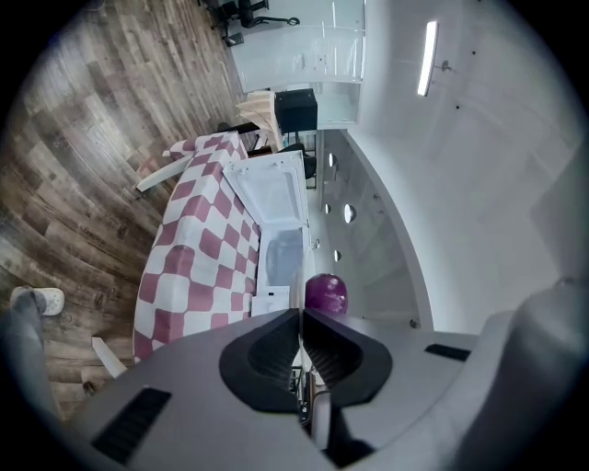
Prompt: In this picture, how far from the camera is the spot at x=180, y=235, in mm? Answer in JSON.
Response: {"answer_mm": 256}

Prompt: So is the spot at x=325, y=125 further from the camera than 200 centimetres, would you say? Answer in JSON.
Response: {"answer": true}

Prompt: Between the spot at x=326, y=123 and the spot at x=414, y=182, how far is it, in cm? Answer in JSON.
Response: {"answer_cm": 221.6}

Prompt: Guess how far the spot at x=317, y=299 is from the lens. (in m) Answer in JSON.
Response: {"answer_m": 0.108}

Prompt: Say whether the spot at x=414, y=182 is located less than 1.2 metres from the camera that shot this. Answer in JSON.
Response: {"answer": false}

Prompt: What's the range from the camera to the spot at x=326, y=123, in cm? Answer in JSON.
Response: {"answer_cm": 255.0}

